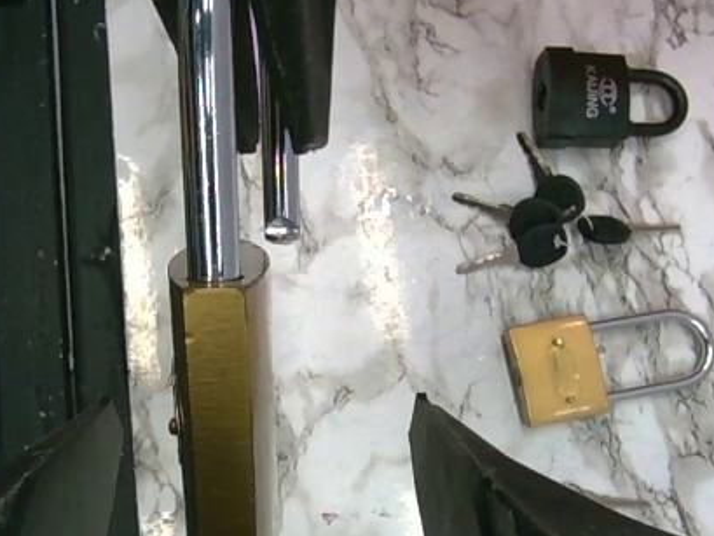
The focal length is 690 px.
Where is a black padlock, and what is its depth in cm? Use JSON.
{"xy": [578, 95], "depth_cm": 38.9}
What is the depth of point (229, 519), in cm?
9.7
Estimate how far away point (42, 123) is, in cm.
42.8
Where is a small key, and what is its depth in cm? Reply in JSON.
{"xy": [597, 229], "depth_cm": 39.0}
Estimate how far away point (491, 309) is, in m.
0.401
